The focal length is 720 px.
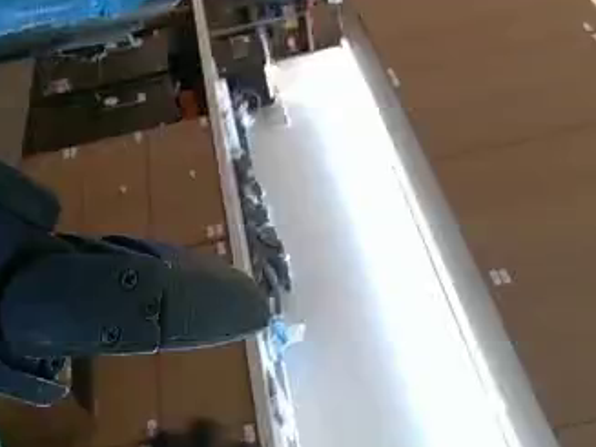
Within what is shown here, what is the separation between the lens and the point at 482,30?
2.70m

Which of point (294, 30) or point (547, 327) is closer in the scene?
point (547, 327)

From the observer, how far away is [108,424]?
182.5 centimetres

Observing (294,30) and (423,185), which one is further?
(294,30)

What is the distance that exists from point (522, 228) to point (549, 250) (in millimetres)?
100

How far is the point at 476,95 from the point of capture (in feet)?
8.10

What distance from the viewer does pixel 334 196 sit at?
8.737 ft

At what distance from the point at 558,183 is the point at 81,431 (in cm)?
149.6

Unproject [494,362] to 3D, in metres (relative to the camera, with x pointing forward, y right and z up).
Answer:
(1.939, 0.492, -0.349)

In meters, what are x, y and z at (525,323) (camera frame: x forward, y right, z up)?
(1.900, 0.559, -0.246)

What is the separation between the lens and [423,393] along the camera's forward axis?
2.12m

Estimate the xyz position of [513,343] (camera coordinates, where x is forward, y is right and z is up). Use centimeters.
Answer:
(186.4, 51.7, -29.0)

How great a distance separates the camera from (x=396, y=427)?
81.20 inches

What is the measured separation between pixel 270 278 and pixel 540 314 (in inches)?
32.87

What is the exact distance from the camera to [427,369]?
2.17 meters

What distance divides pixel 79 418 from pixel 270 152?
1.39 metres

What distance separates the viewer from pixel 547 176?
2.20m

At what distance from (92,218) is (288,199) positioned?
745 mm

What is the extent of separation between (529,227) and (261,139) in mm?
1199

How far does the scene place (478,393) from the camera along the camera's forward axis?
210.0cm

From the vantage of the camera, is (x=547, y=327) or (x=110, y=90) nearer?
(x=547, y=327)
